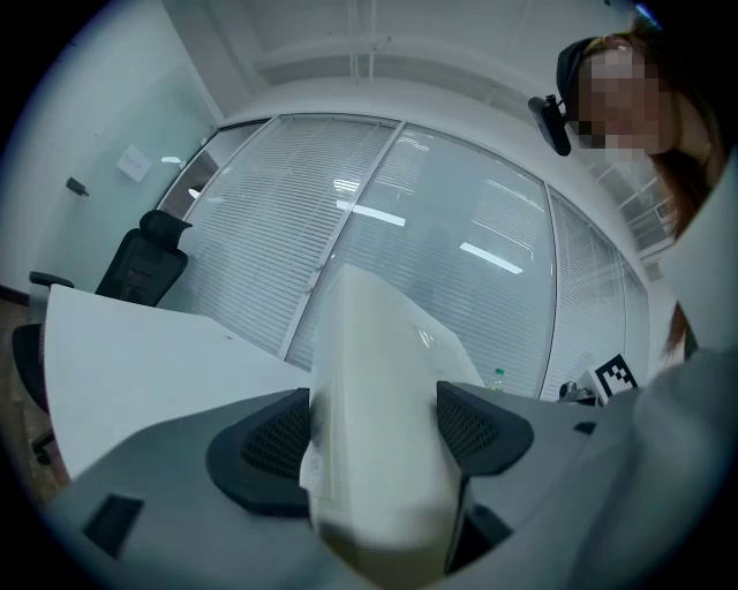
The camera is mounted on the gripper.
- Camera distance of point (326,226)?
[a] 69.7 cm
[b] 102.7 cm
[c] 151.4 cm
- a
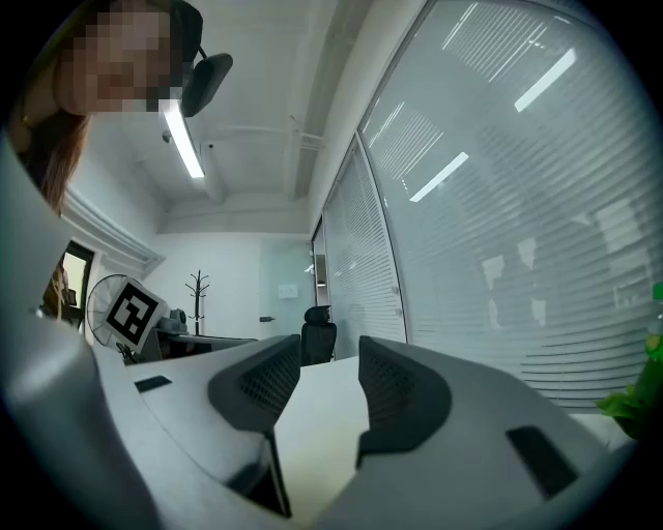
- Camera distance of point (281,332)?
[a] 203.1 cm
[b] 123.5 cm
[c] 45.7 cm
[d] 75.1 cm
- a
